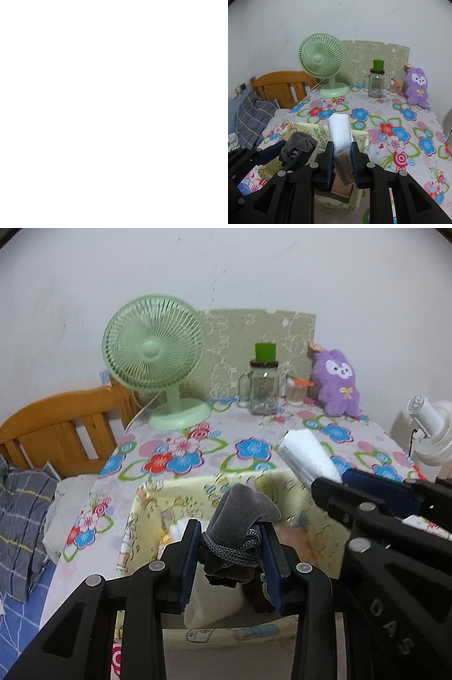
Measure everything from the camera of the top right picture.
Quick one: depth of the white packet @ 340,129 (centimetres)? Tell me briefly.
12.9 cm, roughly.

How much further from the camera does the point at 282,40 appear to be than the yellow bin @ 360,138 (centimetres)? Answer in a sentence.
That's about 36.6 cm.

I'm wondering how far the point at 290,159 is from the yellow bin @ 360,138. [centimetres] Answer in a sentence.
It comes to 14.6 cm.

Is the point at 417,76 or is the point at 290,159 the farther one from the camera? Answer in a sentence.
The point at 417,76 is farther.

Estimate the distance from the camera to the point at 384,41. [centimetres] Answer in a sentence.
Its depth is about 45.0 cm.

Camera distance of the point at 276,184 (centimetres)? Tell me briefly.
5.0 cm or so.

